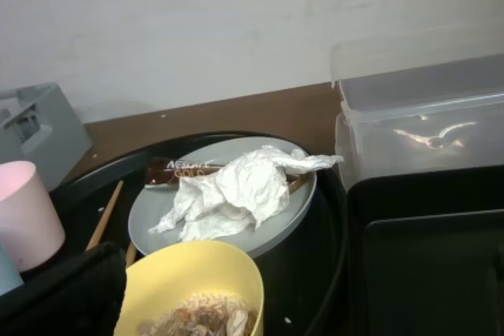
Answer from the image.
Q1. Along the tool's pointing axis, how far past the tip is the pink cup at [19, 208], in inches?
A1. Approx. 7 inches.

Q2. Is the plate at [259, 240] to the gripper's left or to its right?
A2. Left.

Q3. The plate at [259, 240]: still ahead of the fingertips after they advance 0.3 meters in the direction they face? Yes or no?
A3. No.

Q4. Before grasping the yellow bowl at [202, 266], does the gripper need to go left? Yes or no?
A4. Yes.

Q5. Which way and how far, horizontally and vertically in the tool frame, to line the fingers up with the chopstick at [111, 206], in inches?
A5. 8 inches left / 7 inches down.

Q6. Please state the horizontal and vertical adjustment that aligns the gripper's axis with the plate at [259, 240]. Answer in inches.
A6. 2 inches left / 6 inches down.

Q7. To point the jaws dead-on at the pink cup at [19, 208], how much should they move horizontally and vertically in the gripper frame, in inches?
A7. 10 inches left / 5 inches down.

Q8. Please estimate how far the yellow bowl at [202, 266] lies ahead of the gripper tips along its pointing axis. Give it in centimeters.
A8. Approx. 14 centimeters.

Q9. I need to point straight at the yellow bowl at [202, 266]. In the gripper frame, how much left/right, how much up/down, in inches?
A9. 3 inches left / 6 inches down.

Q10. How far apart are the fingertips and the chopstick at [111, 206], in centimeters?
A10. Approx. 39 centimeters.

